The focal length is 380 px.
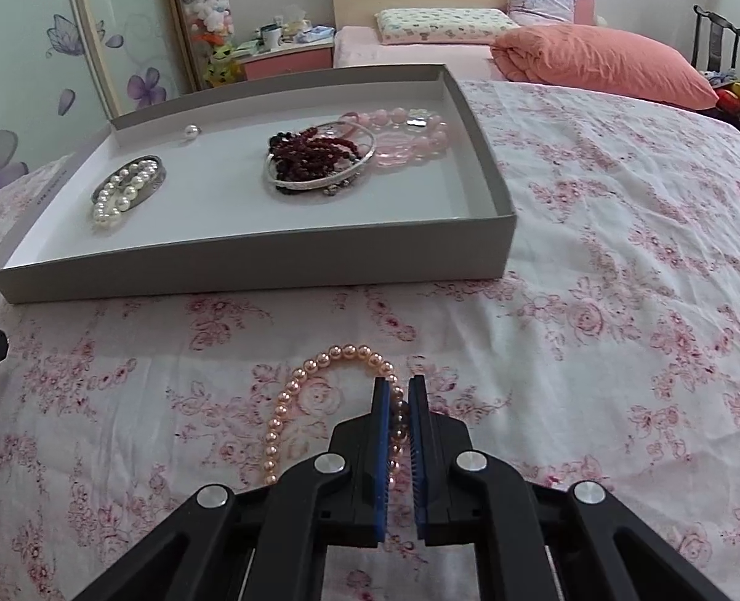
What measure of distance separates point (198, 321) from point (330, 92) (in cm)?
22.0

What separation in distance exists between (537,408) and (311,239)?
103 millimetres

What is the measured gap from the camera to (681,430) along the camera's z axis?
0.340ft

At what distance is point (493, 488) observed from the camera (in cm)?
6.3

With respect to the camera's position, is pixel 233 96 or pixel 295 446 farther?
pixel 233 96

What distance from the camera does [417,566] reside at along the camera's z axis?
0.094 m

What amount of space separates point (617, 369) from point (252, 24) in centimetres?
229.9

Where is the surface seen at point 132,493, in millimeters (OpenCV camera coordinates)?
(-93, 74, 111)

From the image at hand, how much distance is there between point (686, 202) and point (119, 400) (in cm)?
35.2

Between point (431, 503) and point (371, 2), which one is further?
point (371, 2)

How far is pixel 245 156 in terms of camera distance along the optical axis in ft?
0.812

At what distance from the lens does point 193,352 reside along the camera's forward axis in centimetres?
14.9

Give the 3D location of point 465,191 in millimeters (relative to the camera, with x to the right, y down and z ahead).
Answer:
(52, -60, 197)

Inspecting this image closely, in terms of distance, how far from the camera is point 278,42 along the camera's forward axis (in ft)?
5.104

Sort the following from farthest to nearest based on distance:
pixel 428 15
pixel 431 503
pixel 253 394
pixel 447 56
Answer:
1. pixel 428 15
2. pixel 447 56
3. pixel 253 394
4. pixel 431 503

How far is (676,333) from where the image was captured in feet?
0.427

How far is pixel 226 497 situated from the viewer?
63 mm

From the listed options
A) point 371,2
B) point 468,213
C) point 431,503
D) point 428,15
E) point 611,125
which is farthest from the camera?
point 371,2

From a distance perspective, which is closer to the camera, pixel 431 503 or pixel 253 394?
pixel 431 503

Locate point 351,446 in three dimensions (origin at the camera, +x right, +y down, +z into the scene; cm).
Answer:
(-0.5, 3.4, 8.3)

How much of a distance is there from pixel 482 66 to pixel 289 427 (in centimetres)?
146.2

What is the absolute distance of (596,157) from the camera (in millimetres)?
221

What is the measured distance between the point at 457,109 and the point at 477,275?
0.137 metres
